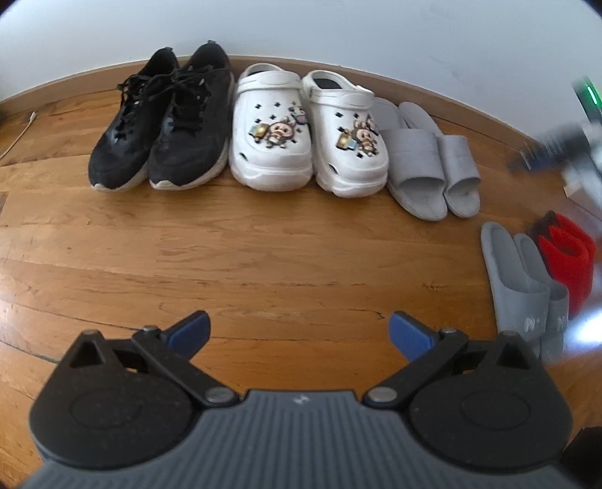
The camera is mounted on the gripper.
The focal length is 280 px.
Input: Please estimate how far the spot at pixel (x=298, y=194) lies from the wooden floor seen at (x=263, y=256). Roughly is fine.
Output: 103 mm or so.
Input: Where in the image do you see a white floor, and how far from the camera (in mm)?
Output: No white floor in view, so I can't say.
Input: Which of the two, the spot at pixel (x=383, y=247) or the spot at pixel (x=510, y=118), is further from the camera?
Output: Looks like the spot at pixel (x=510, y=118).
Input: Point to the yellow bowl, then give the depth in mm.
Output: I can't spot any yellow bowl.
Input: Along the viewing direction, how far away is the grey slippers seen at (x=433, y=162)? Roughly is fine.
Output: 379 mm, roughly.
Input: Determine the distance from the spot at pixel (x=516, y=268) to the black sneakers seen at (x=166, y=126). Roughly is fine.
Output: Around 608 mm.
Input: From the camera, how far is the white clogs? Roughly is fine.
Output: It's about 319 mm away.
